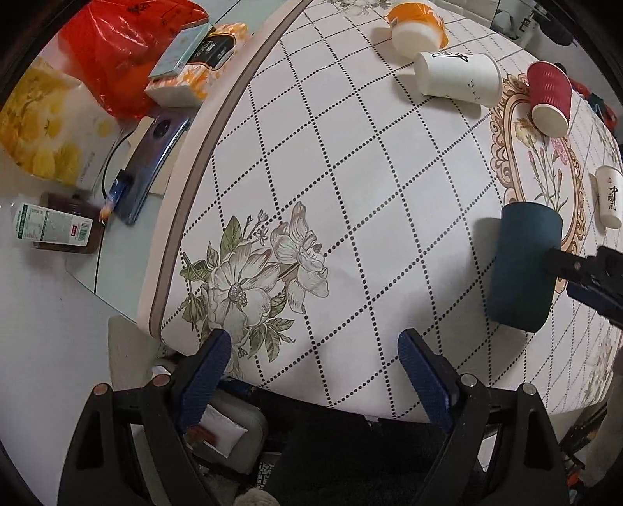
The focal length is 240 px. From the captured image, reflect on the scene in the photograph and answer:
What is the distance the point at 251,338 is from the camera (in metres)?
0.21

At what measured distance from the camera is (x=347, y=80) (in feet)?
0.72

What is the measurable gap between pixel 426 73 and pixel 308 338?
29.6 cm

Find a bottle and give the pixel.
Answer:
[50, 227]

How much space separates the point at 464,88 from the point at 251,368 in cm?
36.9

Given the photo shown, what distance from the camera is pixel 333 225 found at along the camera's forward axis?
213 mm

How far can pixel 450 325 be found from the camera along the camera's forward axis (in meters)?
0.20

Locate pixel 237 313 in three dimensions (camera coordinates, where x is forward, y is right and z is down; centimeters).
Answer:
(21.6, -7.2, 4.6)

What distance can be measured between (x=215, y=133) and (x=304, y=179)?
0.13 metres

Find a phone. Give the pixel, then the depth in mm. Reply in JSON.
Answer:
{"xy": [152, 163], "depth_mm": 234}

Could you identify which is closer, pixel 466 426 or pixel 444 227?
pixel 466 426

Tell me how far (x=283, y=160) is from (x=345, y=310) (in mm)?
155

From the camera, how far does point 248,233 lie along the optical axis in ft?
0.72

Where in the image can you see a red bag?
[117,50]

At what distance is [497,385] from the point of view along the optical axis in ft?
0.60

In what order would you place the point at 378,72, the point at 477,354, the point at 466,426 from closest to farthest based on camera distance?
the point at 466,426 < the point at 477,354 < the point at 378,72

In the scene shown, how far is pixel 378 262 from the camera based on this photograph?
0.678ft

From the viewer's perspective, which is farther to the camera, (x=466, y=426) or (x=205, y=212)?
(x=205, y=212)

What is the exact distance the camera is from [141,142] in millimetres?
239

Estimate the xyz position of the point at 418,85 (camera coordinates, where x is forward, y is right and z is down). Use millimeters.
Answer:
(204, 124, -211)
